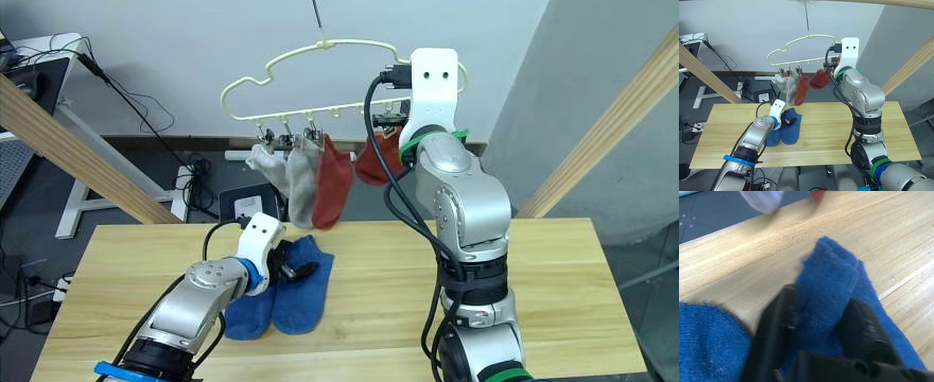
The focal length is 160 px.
<question>Is pixel <835, 327> more remote from the camera than pixel <766, 280>?</question>
<answer>no</answer>
<question>From this vantage point, how far off is the bunched blue sock at <828, 286> in centimetres?</question>
<answer>8.8 centimeters</answer>
<question>How far into the scene is pixel <709, 361>, counting from the camera in centimetres?</question>
<answer>8.3 centimeters</answer>
<question>Who's farther from the camera here, pixel <739, 248> or pixel <783, 293>?</question>
<answer>pixel <739, 248></answer>
<question>Measure the straight-line distance from pixel <928, 304> to the bunched blue sock at <828, 286>. Report lengths in centimetres.</question>
<answer>10.2 centimeters</answer>
<question>Distance of pixel <783, 293> relative to pixel <709, 361> in centimetres?</question>
<answer>5.6 centimeters</answer>
<question>How far does pixel <928, 304> lie from the point of view of this shot in centimetres?</question>
<answer>13.1 centimeters</answer>
